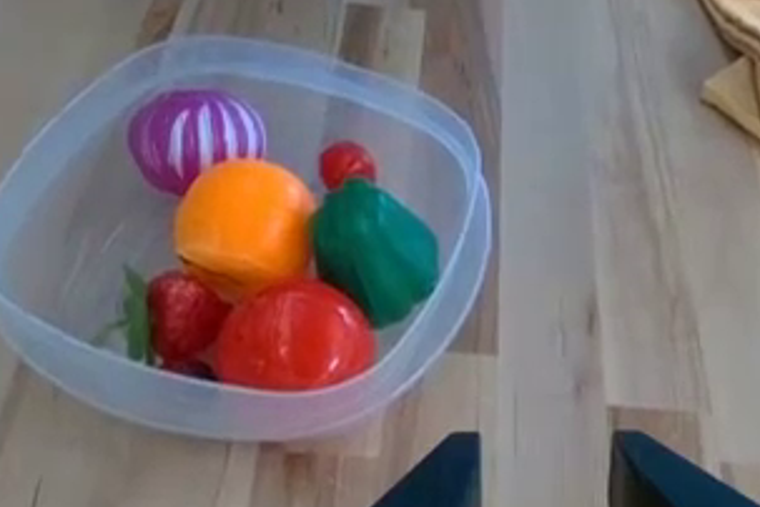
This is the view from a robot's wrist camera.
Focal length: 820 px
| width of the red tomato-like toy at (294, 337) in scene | 5.2 centimeters. |
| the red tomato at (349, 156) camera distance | 34.2 centimeters. |
